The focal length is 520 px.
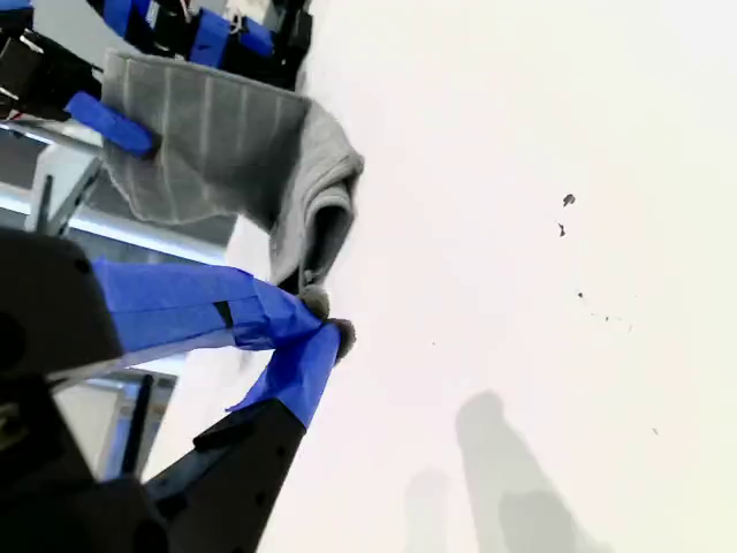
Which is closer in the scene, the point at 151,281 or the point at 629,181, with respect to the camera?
the point at 151,281

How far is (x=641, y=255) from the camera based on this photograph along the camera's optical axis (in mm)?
118

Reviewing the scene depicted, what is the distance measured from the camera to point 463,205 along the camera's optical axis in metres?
0.19

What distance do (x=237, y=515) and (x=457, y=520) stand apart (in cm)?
8.4

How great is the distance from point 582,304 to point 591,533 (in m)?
0.05

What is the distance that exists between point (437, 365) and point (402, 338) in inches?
1.12

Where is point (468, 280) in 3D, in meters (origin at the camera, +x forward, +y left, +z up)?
(0.175, -0.032, -0.002)

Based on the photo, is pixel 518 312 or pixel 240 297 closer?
pixel 240 297

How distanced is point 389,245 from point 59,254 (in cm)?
17.7

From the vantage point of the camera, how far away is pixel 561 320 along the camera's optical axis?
134 mm

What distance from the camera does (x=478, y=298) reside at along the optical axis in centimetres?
16.7

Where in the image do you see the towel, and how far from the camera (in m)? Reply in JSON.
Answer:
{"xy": [220, 151], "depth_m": 0.384}

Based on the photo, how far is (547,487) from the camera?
0.401ft

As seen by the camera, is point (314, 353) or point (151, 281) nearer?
point (151, 281)

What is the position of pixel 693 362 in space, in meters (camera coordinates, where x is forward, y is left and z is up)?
(0.101, -0.062, -0.017)

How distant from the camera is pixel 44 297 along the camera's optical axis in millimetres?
65

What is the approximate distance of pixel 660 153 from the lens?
4.81 inches

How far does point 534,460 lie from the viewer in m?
0.13
